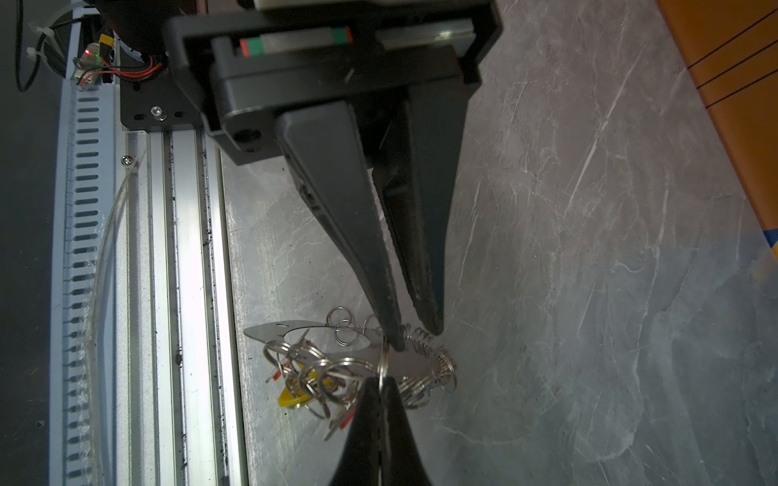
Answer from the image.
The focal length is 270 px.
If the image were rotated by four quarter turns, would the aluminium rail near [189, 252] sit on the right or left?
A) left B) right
A) left
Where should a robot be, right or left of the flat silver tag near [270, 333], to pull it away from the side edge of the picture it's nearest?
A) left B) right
B) right
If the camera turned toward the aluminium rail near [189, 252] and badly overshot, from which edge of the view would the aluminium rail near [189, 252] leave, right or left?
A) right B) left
A) right
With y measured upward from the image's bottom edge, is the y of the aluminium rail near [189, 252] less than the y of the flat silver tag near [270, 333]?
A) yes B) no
B) no
